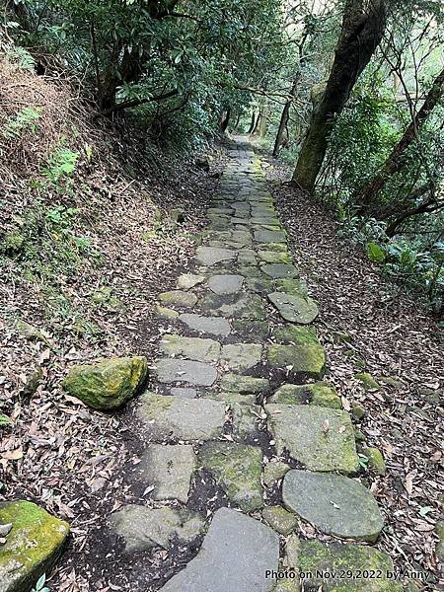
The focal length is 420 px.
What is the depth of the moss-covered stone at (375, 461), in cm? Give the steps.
Opposite edges: (368, 446), (381, 475)
Actual size ~ 15.9 cm
Size in the image = sqrt((381 - 368)**2 + (475 - 446)**2) = 32 px
Depth = focal length * actual size / size in the image = 420 * 15.9 / 32 = 208.7 cm
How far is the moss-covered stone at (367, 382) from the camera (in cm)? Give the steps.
Opposite edges: (359, 373), (376, 390)
Actual size ~ 15.9 cm
Size in the image = sqrt((376 - 359)**2 + (390 - 373)**2) = 24 px
Depth = focal length * actual size / size in the image = 420 * 15.9 / 24 = 278.2 cm
